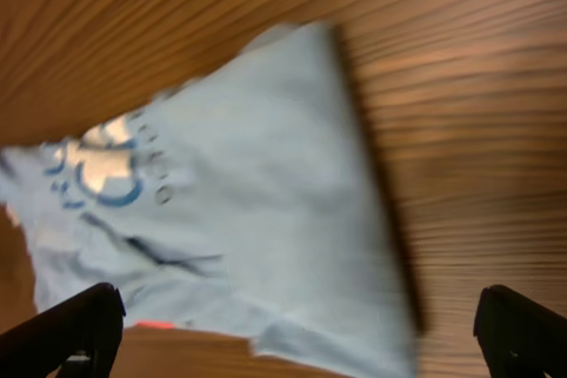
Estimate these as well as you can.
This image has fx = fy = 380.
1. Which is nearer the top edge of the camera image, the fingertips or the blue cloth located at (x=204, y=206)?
the blue cloth located at (x=204, y=206)
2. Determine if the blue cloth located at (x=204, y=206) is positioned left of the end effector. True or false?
true
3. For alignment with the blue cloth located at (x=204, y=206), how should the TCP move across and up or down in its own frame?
left by 2.7 inches, down by 2.8 inches
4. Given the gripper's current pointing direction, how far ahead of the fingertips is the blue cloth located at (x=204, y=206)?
6.5 inches
